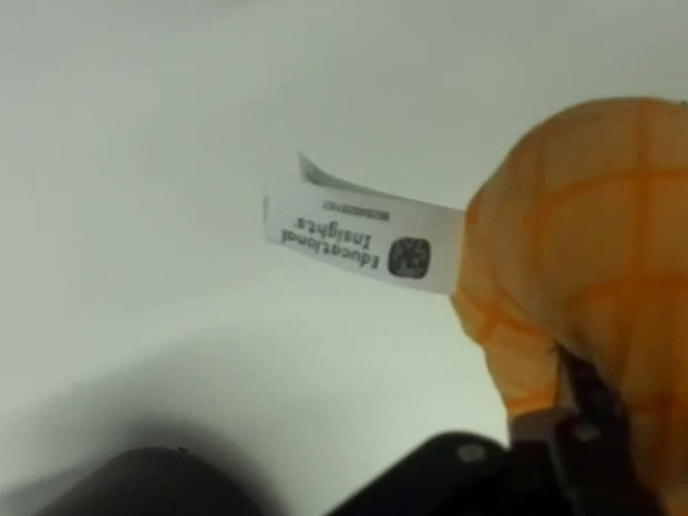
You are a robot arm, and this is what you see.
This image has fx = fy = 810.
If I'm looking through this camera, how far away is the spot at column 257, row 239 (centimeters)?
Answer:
That's 35 cm.
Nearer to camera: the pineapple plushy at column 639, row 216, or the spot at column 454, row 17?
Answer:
The pineapple plushy at column 639, row 216 is nearer.
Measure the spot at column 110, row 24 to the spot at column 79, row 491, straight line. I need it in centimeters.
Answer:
Looks like 19 cm.
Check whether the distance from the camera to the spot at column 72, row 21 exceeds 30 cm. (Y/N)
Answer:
Y
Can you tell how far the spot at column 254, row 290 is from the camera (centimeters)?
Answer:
36 cm from the camera.
